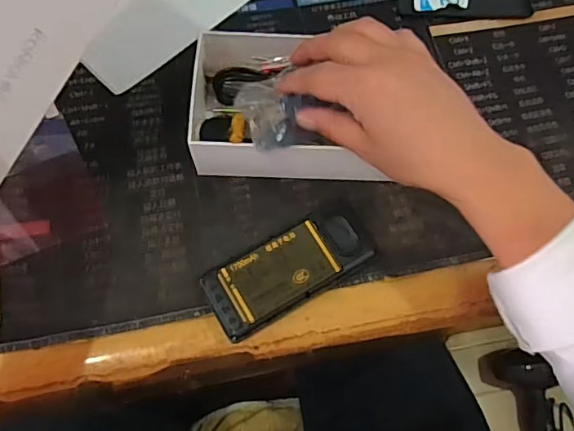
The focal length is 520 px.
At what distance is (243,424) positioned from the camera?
0.635 metres

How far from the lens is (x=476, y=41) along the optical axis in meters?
0.467

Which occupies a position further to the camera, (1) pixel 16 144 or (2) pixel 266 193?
(2) pixel 266 193

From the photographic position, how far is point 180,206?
405 mm

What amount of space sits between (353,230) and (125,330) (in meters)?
0.179

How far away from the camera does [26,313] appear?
0.372m

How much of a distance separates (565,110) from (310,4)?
0.789 feet

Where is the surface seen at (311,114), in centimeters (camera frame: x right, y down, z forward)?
(1.7, -6.8, 35.7)

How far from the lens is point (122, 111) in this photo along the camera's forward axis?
43.5 cm

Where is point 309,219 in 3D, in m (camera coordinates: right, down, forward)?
(0.017, 0.004, 0.385)

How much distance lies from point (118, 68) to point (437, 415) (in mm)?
460

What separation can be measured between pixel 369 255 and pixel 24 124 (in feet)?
0.777

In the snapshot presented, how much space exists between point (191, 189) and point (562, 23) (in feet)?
1.199

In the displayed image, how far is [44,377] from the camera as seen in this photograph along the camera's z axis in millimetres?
362

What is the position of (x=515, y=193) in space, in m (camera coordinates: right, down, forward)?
(0.134, -0.012, 0.303)

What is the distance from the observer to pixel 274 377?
0.656 m

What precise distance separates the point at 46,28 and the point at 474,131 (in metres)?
0.243

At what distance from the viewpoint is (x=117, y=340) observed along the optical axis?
0.369 m

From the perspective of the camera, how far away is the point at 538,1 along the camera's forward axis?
1.586 feet
